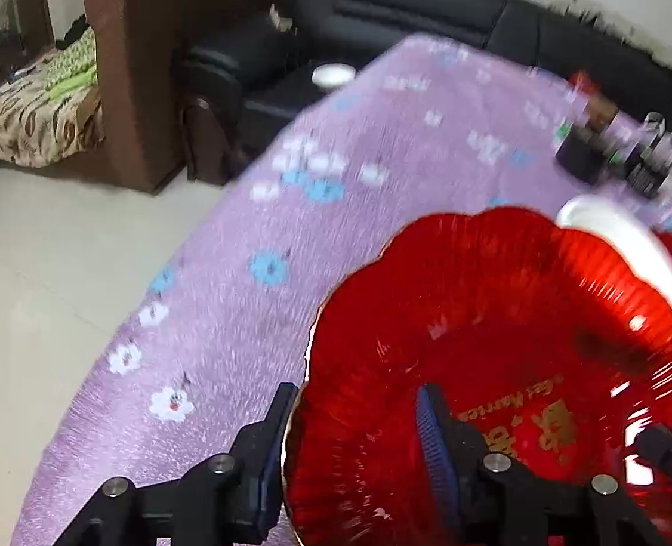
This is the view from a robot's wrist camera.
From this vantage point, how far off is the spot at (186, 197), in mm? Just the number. 1319
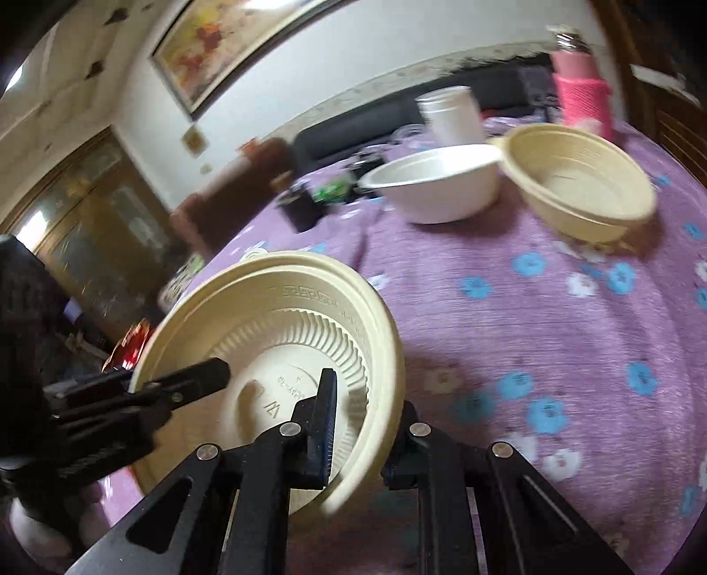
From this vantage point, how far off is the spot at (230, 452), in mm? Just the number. 71
